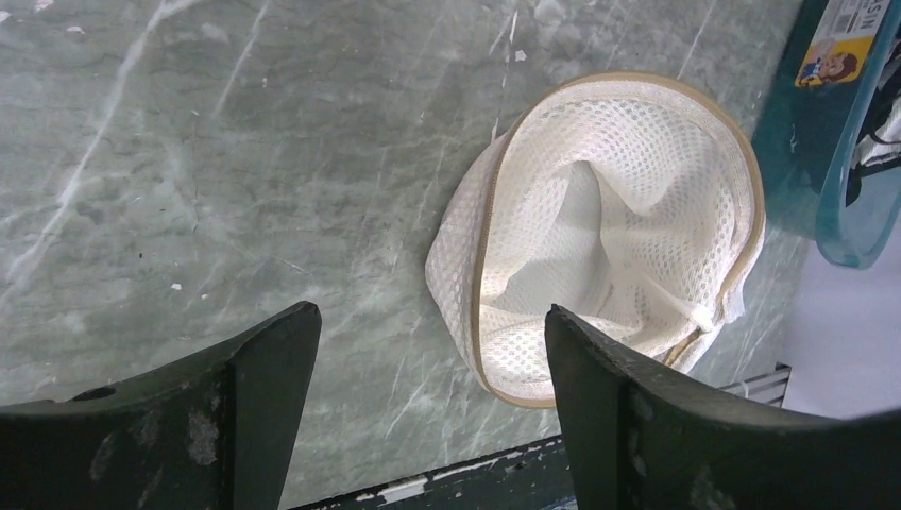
depth from camera for the laundry bag at (601, 222)
12.8 inches
Exercise: find the lateral displacement from the fingertips to the laundry bag at (601, 222).
4.5 inches right
